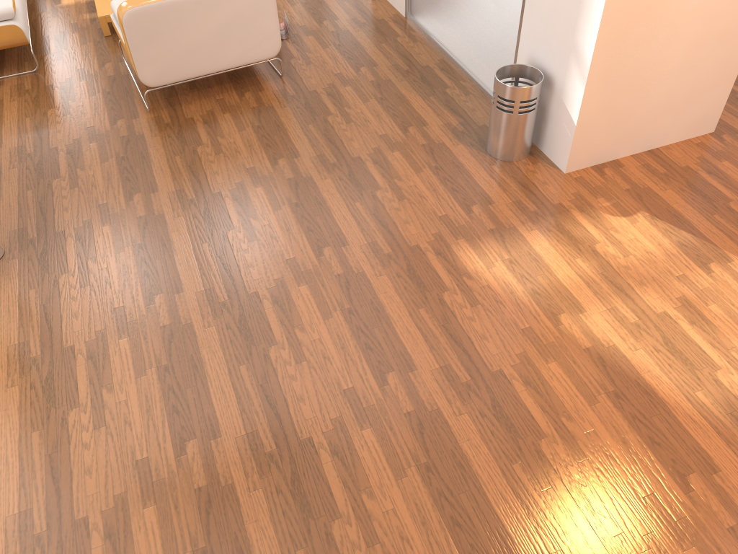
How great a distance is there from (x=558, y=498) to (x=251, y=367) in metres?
1.26

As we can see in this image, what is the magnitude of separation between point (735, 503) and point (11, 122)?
4.26 metres

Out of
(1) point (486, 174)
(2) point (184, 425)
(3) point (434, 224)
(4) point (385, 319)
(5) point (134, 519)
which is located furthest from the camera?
(1) point (486, 174)

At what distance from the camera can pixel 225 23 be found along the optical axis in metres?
3.82

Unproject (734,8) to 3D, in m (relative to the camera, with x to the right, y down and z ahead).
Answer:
(1.77, -1.30, 3.09)

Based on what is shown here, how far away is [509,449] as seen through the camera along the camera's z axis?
231cm

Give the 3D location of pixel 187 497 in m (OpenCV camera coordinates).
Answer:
(-0.63, 0.76, 2.22)

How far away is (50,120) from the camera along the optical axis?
156 inches

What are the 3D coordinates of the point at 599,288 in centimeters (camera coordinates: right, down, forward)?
(103, 5, 285)

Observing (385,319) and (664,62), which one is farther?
(664,62)

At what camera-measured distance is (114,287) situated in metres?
2.94

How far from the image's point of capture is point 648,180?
3.38 metres

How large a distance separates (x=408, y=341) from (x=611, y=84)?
5.41 feet

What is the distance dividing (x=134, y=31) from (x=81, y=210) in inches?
43.1

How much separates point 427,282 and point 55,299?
169 centimetres

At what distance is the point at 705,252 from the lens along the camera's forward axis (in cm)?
299

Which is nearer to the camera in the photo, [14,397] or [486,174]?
[14,397]

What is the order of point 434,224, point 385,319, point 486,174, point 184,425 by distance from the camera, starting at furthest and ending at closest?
point 486,174 → point 434,224 → point 385,319 → point 184,425

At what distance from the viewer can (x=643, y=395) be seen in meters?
2.45

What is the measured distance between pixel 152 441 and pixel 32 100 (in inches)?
112

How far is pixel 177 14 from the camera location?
3660 mm

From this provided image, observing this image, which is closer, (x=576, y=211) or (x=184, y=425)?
(x=184, y=425)

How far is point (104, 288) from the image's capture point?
116 inches
